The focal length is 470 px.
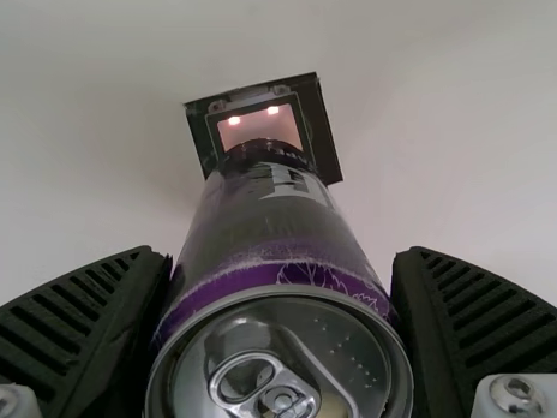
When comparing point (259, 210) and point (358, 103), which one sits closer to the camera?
point (259, 210)

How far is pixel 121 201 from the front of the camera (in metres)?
0.249

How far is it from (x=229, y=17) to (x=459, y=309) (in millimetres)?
196

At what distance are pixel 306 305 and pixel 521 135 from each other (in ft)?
0.710

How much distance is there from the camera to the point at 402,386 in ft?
0.316

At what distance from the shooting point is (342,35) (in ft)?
0.793

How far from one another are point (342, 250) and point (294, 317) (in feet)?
0.068

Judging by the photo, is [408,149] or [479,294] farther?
[408,149]

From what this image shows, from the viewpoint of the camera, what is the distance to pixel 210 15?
23.7cm

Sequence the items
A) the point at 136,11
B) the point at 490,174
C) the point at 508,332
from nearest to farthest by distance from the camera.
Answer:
the point at 508,332 → the point at 136,11 → the point at 490,174

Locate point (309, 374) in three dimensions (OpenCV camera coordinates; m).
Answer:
(0.006, 0.033, 0.094)

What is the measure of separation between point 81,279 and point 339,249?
0.056 meters

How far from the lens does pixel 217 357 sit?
0.092m

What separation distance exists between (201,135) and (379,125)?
0.094 metres

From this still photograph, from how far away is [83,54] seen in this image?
23.7cm

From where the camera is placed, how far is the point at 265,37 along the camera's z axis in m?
0.240

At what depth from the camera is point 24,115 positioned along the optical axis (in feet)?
0.788

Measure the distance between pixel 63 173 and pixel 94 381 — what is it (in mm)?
189

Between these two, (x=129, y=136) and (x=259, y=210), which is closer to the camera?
(x=259, y=210)

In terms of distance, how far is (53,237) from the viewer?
24.9 cm

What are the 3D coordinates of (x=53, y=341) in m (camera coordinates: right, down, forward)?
(-0.042, 0.025, 0.090)

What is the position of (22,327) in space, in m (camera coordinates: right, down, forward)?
(-0.046, 0.021, 0.088)

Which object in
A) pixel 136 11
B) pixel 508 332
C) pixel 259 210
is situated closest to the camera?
pixel 508 332
